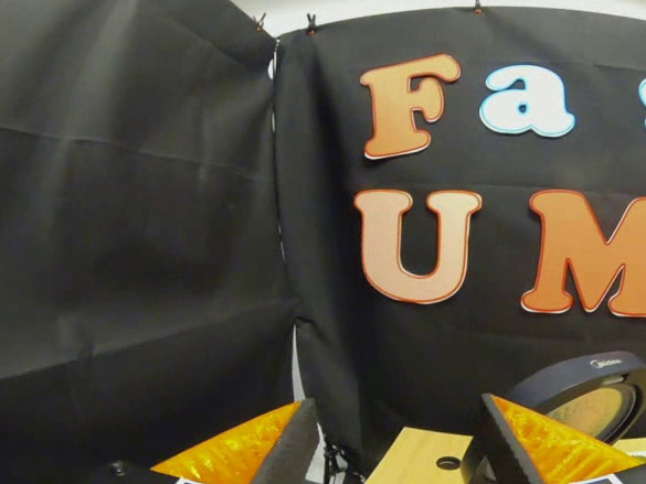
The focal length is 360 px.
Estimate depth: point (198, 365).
27.3 inches

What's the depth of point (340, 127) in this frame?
37.6 inches

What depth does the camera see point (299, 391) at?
42.5 inches

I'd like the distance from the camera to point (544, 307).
26.7 inches

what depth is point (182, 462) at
3.6 inches

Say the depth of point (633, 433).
20.3 inches

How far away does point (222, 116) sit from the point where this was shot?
32.8 inches

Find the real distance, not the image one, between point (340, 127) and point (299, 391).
37.4 inches

